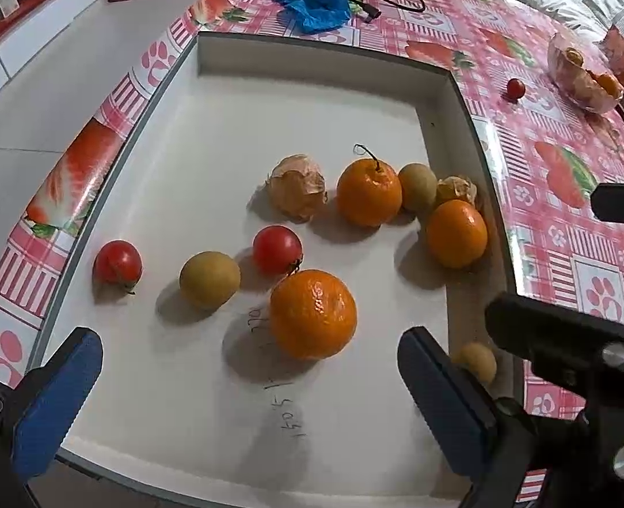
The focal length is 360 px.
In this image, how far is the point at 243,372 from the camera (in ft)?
0.49

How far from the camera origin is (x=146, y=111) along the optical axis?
17.8 centimetres

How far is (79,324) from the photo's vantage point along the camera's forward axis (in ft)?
0.46

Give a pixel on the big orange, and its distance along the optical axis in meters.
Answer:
(313, 315), 0.134 meters

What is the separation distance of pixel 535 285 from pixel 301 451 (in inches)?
6.70

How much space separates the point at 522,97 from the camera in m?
0.30

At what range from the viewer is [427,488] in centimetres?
13.5

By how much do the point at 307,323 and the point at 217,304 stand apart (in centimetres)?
4.4

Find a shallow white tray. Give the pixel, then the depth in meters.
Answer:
[316,67], 0.250 meters

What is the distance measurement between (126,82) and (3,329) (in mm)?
181

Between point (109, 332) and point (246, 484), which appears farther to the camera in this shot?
point (109, 332)

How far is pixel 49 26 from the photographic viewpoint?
1.07 meters

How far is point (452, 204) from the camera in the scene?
0.17 m

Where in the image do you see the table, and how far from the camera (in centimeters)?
[546,160], 25.9 centimeters

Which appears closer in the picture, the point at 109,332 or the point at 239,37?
the point at 109,332

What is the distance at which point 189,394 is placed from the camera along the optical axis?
0.14m

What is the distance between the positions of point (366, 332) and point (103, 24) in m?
1.94

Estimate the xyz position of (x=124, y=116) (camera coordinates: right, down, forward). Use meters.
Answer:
(-0.125, -0.093, 0.202)

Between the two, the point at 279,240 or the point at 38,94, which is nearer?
the point at 279,240

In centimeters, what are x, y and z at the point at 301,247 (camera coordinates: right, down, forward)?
(-0.5, -0.3, 16.8)
